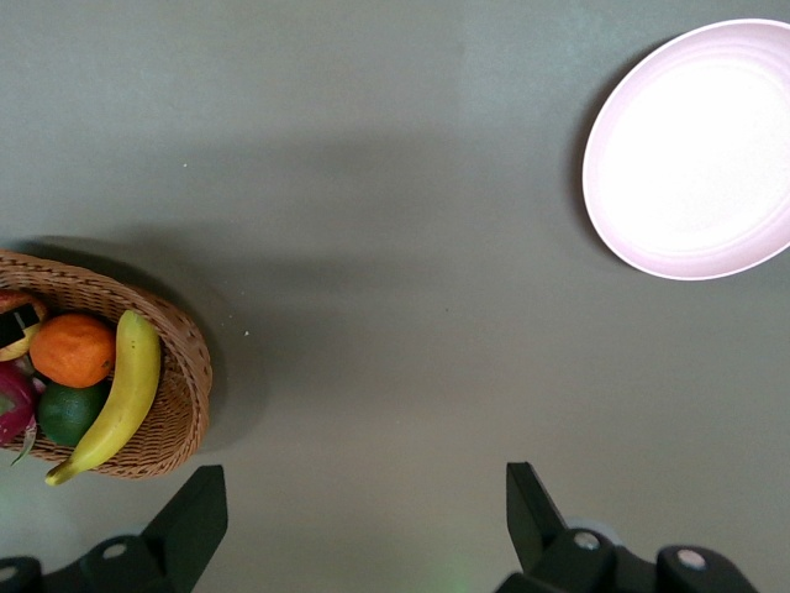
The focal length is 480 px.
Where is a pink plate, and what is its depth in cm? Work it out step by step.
Position in the image: (696, 148)
Endpoints: (685, 33), (685, 279)
Apparent size = 279 - 33 = 246 px
Real size: about 19.3 cm
Distance = focal length * real size / apparent size = 480 * 19.3 / 246 = 37.7 cm
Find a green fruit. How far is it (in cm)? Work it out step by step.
Position in the image: (69, 413)
Endpoints: (44, 394), (96, 419)
Apparent size = sqrt((96 - 44)^2 + (419 - 394)^2) = 58 px
Real size: about 5.8 cm
Distance = focal length * real size / apparent size = 480 * 5.8 / 58 = 48.0 cm
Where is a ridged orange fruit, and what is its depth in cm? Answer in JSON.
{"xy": [74, 350], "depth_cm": 45.8}
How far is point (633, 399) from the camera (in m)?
0.482
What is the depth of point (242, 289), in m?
0.494
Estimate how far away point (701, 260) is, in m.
0.412
